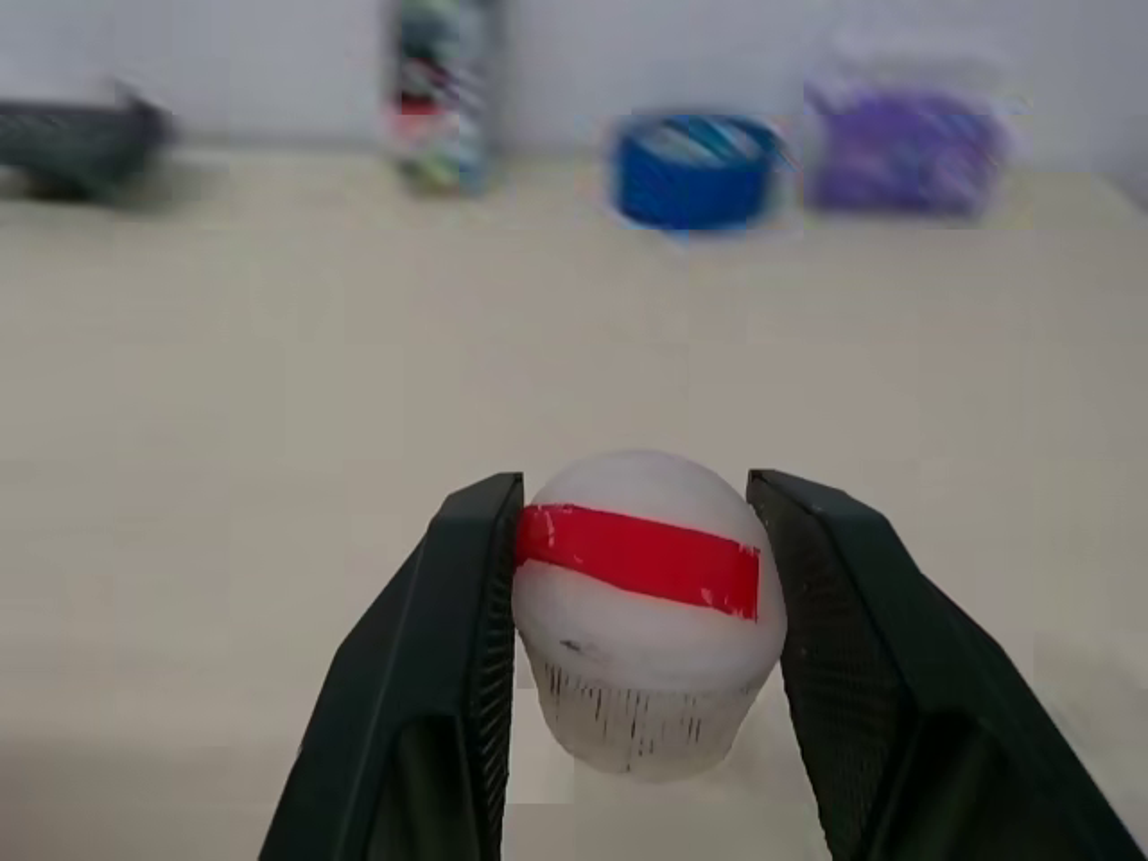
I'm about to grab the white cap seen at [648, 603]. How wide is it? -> approx. 3.0 cm
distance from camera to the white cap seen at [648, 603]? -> approx. 7.4 cm
